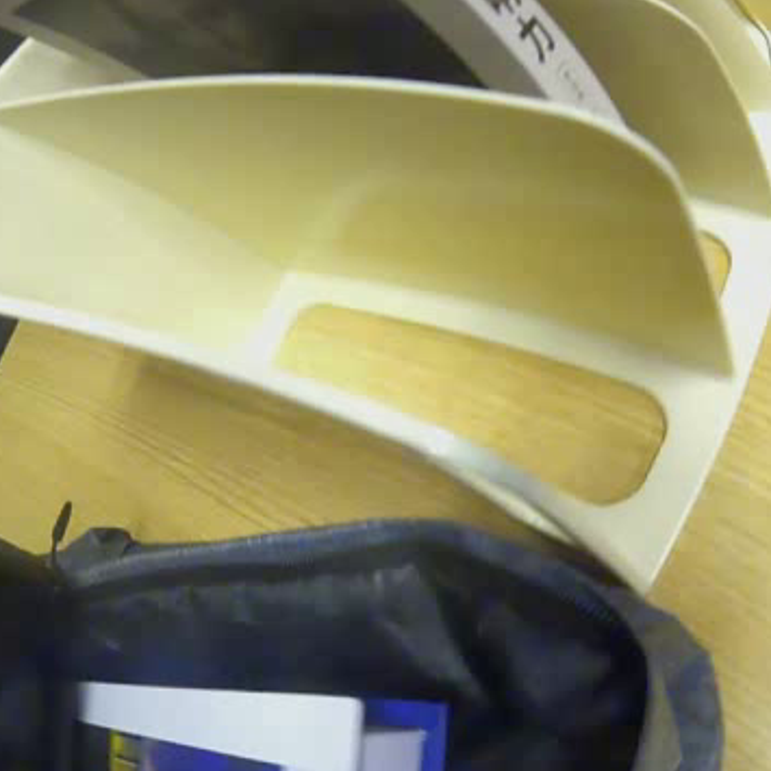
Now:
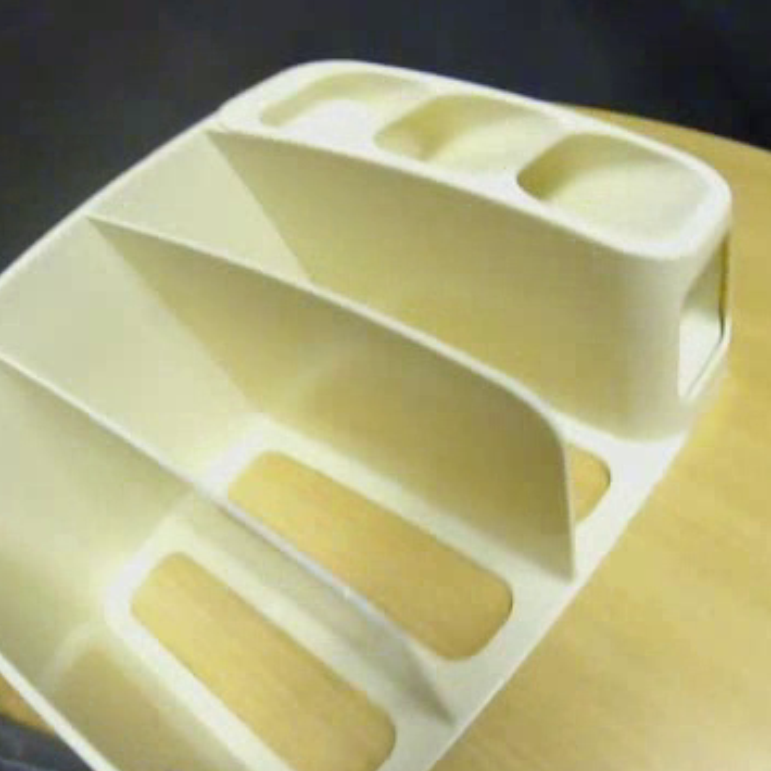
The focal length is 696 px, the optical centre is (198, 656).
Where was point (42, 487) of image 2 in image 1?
[131, 248]
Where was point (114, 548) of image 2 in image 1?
[237, 313]
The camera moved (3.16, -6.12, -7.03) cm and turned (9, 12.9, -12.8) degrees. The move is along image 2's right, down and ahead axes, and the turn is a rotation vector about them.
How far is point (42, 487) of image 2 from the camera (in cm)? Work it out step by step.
Same point in image 1: (131, 248)
Lens distortion: too large to triangulate
Depth ≈ 32.2 cm
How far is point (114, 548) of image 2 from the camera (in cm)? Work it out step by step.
Same point in image 1: (237, 313)
Lens distortion: too large to triangulate
Depth ≈ 37.0 cm
